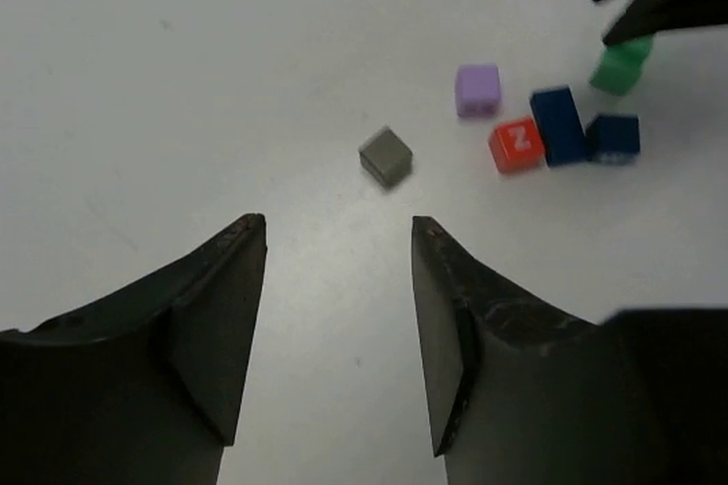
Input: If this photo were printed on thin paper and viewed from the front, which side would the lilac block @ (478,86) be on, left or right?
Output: right
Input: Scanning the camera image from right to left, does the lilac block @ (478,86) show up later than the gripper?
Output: no
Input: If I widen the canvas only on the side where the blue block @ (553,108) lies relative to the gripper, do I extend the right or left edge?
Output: right
